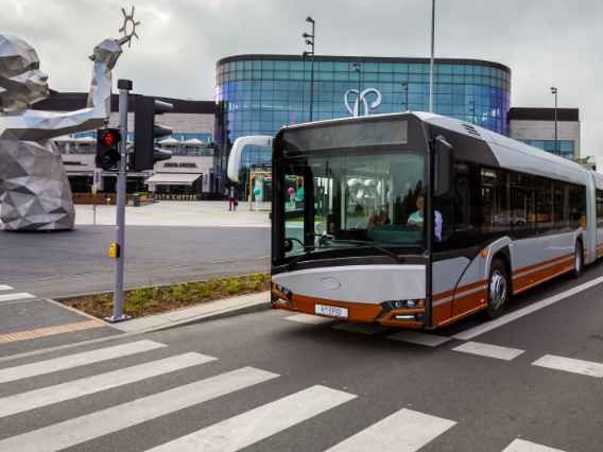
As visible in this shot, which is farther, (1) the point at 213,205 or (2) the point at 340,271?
(1) the point at 213,205

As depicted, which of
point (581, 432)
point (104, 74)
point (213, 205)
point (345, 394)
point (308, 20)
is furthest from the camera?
point (213, 205)

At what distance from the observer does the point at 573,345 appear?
6529mm

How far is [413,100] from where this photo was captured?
219ft

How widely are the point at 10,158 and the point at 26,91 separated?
2569mm

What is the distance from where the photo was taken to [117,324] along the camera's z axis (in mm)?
7775

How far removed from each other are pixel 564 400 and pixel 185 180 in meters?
72.3

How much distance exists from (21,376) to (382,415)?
362cm

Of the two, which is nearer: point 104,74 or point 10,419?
point 10,419

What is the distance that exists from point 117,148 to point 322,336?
3970 mm

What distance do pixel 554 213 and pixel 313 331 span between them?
609cm

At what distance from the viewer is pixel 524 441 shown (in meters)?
3.92

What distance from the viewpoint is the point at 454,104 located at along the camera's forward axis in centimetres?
6656

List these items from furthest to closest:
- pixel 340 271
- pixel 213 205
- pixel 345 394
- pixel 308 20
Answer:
pixel 213 205 > pixel 308 20 > pixel 340 271 > pixel 345 394

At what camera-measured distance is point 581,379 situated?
530 centimetres

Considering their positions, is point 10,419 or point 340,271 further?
point 340,271

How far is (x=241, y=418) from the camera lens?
4.45m

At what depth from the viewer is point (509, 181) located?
822cm

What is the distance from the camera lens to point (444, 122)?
21.8 ft

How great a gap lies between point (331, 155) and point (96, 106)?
49.0ft

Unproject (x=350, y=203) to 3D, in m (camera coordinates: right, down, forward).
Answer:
(0.65, -0.30, 6.81)

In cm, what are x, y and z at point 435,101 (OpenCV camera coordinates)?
(1723, -1599, 6607)

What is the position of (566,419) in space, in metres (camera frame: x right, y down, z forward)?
(2.17, 1.58, 4.31)
